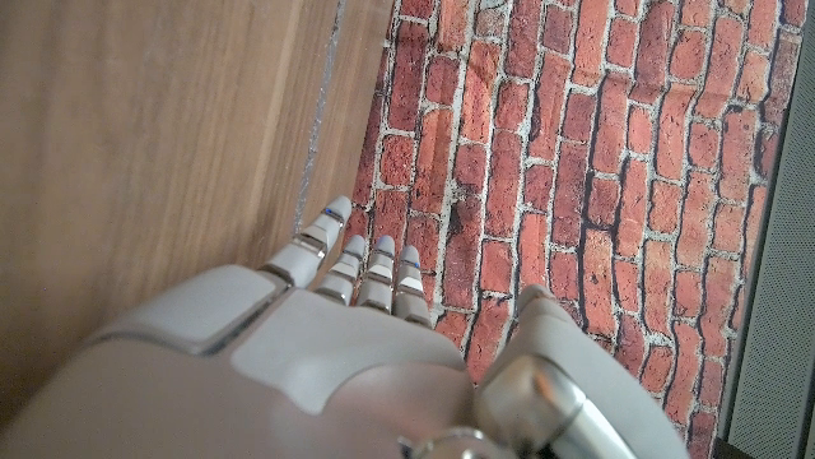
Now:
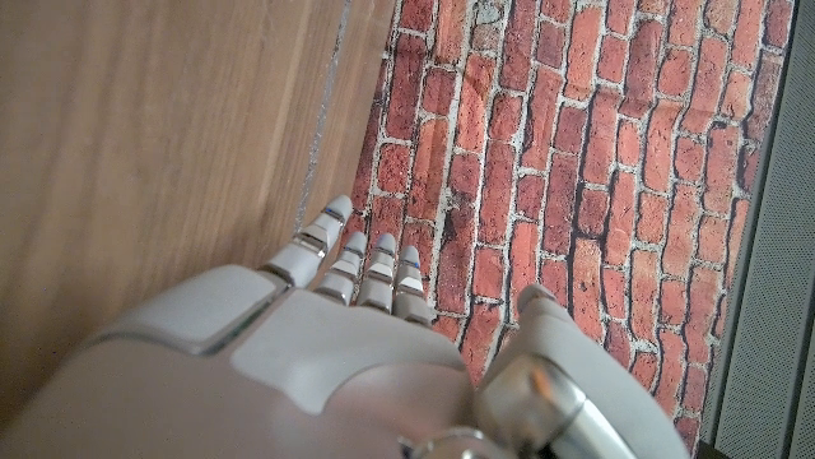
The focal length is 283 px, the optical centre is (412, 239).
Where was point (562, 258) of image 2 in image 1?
[572, 250]
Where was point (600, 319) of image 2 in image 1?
[612, 312]
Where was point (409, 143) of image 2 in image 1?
[412, 134]
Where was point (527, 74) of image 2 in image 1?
[534, 60]
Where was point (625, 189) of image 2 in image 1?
[637, 177]
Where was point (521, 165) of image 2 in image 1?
[528, 154]
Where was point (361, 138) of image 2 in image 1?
[362, 129]
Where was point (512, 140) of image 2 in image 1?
[519, 129]
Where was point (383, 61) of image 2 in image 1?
[385, 50]
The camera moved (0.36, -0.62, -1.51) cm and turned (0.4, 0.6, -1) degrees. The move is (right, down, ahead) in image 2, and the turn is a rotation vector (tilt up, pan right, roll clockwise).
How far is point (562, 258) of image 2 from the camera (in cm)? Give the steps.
In image 1: (572, 250)
Lens distortion: small
Without the rotation = (572, 250) rotated by (-0.4, -0.6, 1) degrees = (568, 255)
Parallax in x = 568 − 562 = 6 px, too small to triangulate
Depth ≈ 55.9 cm
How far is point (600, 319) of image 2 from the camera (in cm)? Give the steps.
In image 1: (612, 312)
Lens distortion: small
Without the rotation = (612, 312) rotated by (-0.4, -0.6, 1) degrees = (607, 317)
Parallax in x = 607 − 600 = 7 px, too small to triangulate
Depth ≈ 55.1 cm
